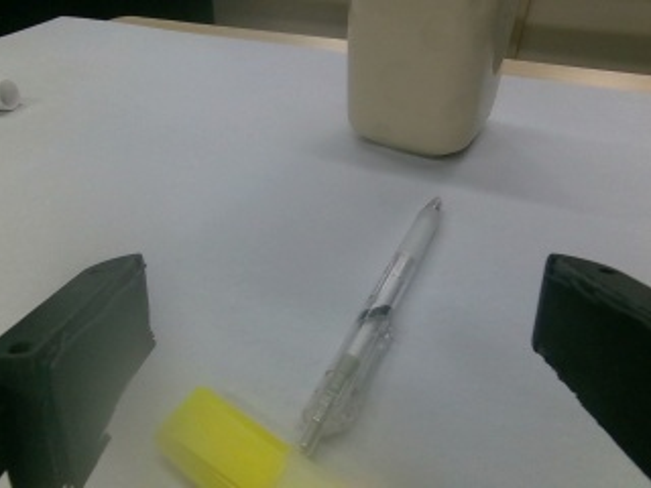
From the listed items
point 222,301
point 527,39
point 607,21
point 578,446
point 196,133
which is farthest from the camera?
point 527,39

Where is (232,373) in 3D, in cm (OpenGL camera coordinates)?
(-3.5, -4.9, -16.4)

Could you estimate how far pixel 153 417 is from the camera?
0.497 ft

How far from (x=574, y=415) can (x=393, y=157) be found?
17.4 cm

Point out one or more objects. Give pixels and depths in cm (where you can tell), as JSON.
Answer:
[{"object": "clear pen", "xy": [373, 316]}, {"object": "small yellow eraser", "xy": [220, 446], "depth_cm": 13.1}, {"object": "beige square cup", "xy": [424, 70], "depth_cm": 23.8}]

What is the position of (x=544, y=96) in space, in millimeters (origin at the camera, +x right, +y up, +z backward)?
(166, 112, -344)

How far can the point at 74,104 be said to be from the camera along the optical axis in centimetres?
35.8

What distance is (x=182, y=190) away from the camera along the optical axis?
258mm

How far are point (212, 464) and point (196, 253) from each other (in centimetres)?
11.1

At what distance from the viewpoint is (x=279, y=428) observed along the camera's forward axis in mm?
149

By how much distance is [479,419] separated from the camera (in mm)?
150

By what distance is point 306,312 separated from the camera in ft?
0.61

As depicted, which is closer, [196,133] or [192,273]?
[192,273]

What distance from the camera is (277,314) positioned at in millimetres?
186

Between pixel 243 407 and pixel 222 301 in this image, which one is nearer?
pixel 243 407

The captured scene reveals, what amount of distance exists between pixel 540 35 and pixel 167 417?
1.50m

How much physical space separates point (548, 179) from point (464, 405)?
0.16 meters

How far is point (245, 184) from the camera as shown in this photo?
0.26m
